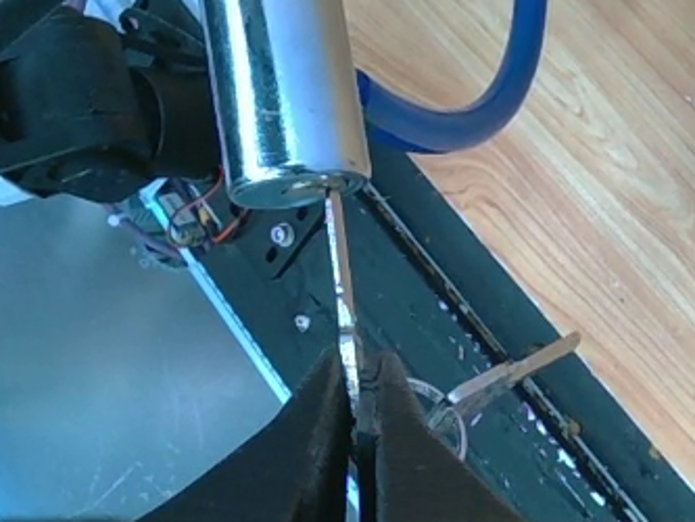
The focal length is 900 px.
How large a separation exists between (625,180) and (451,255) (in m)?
0.107

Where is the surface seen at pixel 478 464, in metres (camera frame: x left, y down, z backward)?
(-0.068, 0.104, -0.457)

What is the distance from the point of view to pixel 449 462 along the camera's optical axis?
95 millimetres

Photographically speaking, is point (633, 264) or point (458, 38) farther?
point (458, 38)

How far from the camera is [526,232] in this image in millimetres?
427

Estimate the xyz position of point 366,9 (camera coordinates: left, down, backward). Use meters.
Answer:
(-0.011, -0.133, -0.474)

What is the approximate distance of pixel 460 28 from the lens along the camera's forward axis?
0.438 meters

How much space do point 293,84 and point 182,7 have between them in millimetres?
442

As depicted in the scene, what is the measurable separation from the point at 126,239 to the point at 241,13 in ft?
1.604

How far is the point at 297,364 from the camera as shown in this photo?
0.525 m

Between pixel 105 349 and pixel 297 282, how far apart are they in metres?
0.197

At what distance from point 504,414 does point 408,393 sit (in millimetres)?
336

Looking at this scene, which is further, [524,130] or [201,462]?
[201,462]

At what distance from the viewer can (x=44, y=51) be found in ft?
1.410

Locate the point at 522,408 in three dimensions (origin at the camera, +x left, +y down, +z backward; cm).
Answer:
(-8.7, 7.3, -43.9)

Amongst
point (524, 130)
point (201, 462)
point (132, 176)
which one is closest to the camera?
point (524, 130)

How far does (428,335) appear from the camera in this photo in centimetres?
46.8

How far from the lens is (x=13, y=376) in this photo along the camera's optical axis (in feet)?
2.386

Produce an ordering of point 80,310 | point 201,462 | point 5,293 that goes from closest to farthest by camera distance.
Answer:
1. point 201,462
2. point 80,310
3. point 5,293

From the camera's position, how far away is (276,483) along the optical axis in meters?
0.091

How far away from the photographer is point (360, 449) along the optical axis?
106mm

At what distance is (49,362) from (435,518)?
0.654 m
